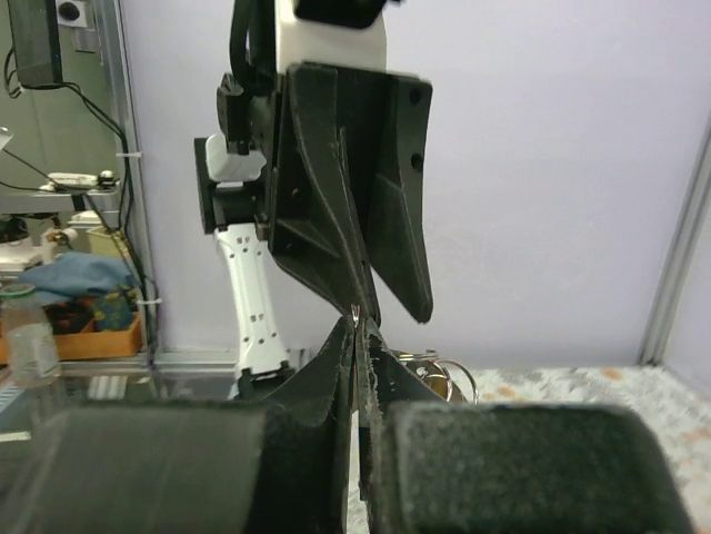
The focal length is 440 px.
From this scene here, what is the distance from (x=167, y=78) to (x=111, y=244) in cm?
64.6

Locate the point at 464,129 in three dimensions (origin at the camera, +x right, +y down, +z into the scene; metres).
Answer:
(0.182, -0.245, 0.747)

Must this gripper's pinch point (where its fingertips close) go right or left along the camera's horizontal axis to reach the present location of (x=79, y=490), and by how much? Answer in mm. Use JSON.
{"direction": "left", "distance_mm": 19}

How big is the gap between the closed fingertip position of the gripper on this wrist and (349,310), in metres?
0.04

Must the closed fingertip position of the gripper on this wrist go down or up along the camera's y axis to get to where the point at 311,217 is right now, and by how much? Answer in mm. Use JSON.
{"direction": "up", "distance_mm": 46}

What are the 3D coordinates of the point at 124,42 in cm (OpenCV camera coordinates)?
(-35.8, -35.0, 65.7)

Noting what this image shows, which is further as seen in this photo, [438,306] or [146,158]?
[438,306]

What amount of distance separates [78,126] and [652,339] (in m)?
2.46

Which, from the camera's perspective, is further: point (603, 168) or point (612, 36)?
point (603, 168)

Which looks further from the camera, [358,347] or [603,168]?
[603,168]

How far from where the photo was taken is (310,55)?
210mm

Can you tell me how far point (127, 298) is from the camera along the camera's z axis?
2.899 ft

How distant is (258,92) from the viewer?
0.30 metres

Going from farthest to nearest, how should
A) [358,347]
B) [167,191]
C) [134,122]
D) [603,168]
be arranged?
1. [603,168]
2. [167,191]
3. [134,122]
4. [358,347]

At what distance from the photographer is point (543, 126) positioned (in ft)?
2.48

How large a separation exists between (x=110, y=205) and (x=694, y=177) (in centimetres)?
104.2

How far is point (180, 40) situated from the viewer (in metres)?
0.66

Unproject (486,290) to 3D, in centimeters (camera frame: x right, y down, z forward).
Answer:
(24.8, 3.7, 85.3)

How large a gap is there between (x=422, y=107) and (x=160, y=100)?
0.61 meters

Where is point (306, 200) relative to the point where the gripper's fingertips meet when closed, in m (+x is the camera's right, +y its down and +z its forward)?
(-0.027, -0.055, 0.073)

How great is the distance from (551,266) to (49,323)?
0.94m

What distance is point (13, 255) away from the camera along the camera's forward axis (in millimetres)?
1145

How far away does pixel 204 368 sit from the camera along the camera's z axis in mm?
807

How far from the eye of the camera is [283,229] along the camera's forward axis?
0.742 feet

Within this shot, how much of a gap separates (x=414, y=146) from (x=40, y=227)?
1.35 metres

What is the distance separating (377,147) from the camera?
9.09 inches

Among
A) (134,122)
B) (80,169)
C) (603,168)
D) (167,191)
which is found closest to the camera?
(134,122)
